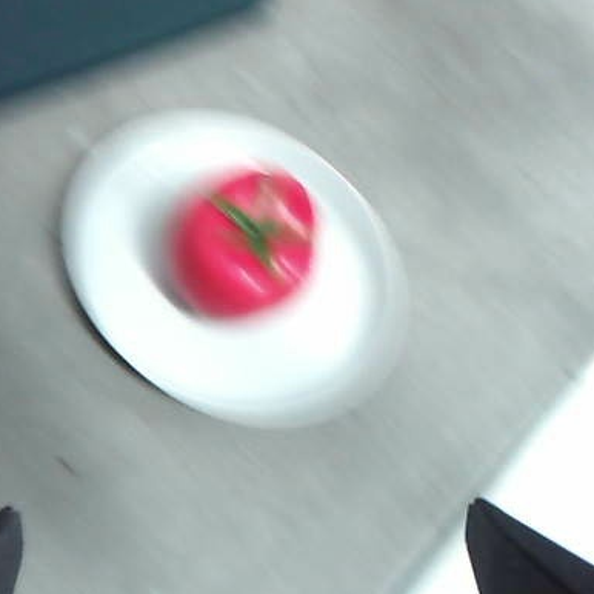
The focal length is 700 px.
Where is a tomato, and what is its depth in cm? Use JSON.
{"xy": [243, 240], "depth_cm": 35.3}
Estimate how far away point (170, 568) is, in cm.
31.8
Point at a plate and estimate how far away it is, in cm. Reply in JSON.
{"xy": [336, 343], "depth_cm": 39.4}
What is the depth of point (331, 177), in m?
0.428
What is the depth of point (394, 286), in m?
0.413
